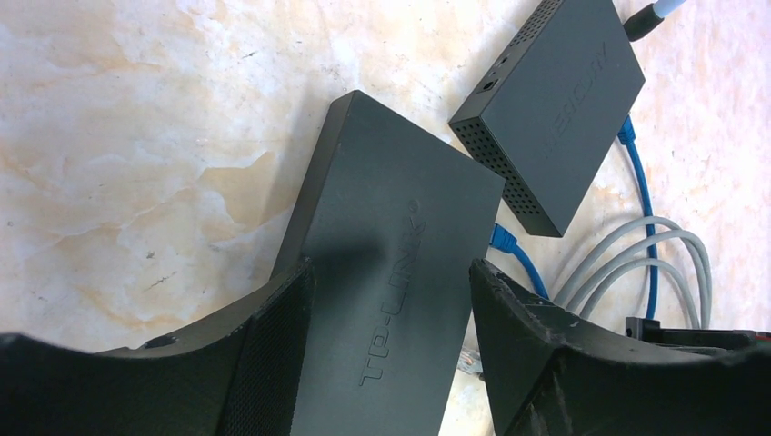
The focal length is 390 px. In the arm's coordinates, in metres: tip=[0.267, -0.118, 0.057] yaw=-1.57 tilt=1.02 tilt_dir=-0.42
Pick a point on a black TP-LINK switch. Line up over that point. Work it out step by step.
Black TP-LINK switch: pixel (390, 228)
Spot straight below the gripper: (363, 264)
Offset right in the image ≈ 0.014 m
Offset up in the image ≈ 0.016 m
Image right, in the arm's axes = (cos(yaw), sin(yaw)) = (cos(-1.57), sin(-1.57)) = (0.001, -1.000)
Image up, in the arm's axes = (-sin(yaw), cos(yaw)) = (1.000, 0.001)
Move = offset right · image right + offset up · image up = 0.014 · (0.001, -1.000) + 0.016 · (1.000, 0.001) = (0.016, -0.014) m
Goal = tip + move = (0.267, -0.118) + (0.016, -0.014) = (0.283, -0.132) m
Distance to move = √(0.016² + (-0.014)²) = 0.021 m
Lined up to begin with (within 0.02 m)? 0.021 ≥ 0.02, so no
